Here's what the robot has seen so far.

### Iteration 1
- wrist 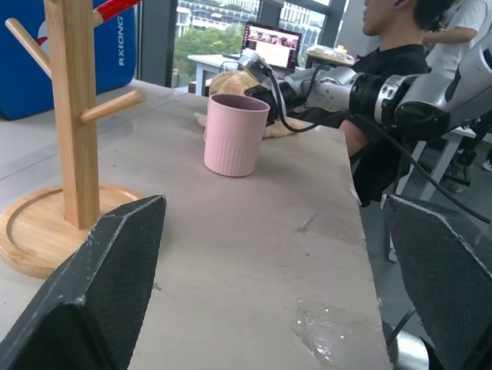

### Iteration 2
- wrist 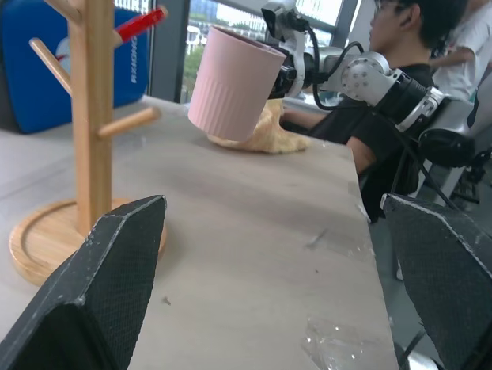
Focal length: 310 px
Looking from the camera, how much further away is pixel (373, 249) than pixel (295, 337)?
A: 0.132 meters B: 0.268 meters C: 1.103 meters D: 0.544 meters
A
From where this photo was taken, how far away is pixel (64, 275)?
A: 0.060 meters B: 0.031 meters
A
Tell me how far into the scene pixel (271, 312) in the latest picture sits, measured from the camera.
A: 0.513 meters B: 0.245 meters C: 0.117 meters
B
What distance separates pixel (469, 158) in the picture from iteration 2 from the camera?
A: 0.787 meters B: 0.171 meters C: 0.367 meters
C
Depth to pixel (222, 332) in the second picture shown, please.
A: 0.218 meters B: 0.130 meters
A
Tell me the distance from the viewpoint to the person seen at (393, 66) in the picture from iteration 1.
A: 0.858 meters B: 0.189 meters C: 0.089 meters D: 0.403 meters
A
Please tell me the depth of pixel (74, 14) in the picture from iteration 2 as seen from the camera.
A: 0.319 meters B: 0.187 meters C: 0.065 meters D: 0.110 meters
B
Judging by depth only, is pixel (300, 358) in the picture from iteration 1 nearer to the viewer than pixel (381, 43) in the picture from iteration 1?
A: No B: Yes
B
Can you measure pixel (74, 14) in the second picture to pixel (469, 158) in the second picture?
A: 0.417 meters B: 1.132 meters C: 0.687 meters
A
